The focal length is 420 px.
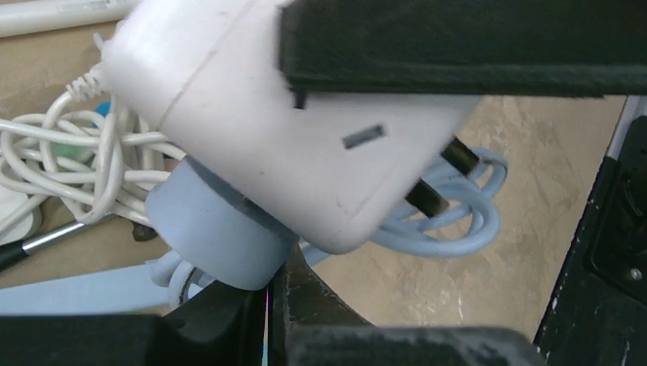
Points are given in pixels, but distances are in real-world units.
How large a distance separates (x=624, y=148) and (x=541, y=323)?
211 millimetres

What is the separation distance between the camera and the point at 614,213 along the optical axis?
0.395m

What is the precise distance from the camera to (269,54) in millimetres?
67

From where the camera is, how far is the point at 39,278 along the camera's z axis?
0.919 ft

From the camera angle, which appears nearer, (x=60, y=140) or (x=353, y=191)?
(x=353, y=191)

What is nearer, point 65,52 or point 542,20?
point 542,20

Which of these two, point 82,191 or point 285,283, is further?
point 82,191

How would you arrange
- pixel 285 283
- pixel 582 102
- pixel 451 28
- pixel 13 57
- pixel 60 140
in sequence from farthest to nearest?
pixel 582 102 → pixel 13 57 → pixel 60 140 → pixel 285 283 → pixel 451 28

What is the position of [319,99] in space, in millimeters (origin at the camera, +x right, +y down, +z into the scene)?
(-1, -14, 69)

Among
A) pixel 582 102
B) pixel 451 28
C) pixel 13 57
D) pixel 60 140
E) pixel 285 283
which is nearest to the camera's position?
pixel 451 28

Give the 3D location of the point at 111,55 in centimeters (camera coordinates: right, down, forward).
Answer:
(-3.4, -2.0, 6.4)

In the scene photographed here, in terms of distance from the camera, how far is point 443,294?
34.1 centimetres

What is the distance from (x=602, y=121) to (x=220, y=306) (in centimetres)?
49.4

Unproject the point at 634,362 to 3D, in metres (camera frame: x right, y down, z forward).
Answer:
(0.243, 0.140, 0.345)

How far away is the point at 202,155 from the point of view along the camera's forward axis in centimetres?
7.1

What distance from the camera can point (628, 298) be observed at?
1.211ft

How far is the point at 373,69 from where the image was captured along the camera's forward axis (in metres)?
0.061

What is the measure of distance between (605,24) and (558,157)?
40.7 cm

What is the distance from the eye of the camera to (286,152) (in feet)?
0.234

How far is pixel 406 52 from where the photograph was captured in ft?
0.201

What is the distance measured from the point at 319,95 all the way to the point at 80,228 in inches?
11.32

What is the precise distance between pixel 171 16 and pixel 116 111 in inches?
8.49

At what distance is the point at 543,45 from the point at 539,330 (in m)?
0.344
